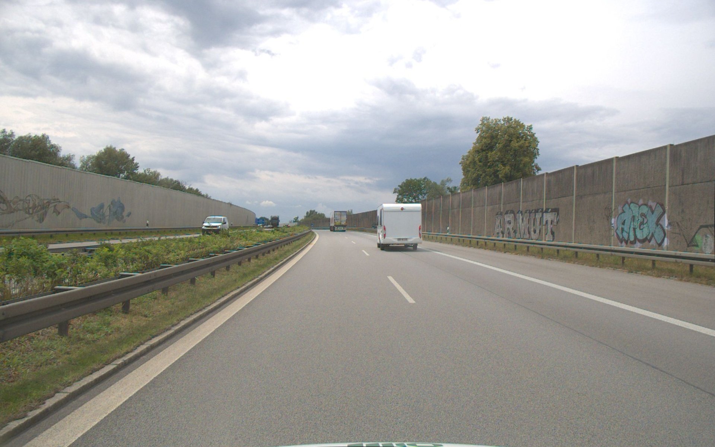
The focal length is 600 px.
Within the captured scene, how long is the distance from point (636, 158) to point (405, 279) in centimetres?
1295

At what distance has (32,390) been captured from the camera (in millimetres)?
5002

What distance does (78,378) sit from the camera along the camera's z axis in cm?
555

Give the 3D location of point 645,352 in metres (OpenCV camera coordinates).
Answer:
(3.38, 1.51, 7.19)

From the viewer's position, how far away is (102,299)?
7.10m

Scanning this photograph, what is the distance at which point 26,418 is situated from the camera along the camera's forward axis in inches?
178

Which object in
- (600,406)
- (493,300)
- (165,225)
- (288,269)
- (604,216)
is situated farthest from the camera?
(165,225)

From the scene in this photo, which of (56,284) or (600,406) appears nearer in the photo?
(600,406)

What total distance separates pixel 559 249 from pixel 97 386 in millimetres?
25065

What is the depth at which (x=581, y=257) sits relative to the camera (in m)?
24.1

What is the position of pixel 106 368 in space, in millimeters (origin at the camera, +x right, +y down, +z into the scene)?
(-2604, 1439, 6102)

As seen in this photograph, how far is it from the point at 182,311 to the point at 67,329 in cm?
264

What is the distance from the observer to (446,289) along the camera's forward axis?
14.1 m

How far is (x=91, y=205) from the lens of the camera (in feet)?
145

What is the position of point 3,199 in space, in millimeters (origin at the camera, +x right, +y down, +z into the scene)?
(-19743, -1067, 33002)

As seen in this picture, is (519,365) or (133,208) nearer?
(519,365)

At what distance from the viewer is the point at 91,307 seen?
6.69 metres

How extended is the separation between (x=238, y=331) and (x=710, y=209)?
17.0 meters

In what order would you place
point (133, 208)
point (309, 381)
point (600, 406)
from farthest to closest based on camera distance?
1. point (133, 208)
2. point (309, 381)
3. point (600, 406)

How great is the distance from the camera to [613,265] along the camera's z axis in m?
21.4

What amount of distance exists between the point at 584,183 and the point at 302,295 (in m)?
20.1

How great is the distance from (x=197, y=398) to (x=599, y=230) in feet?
81.8
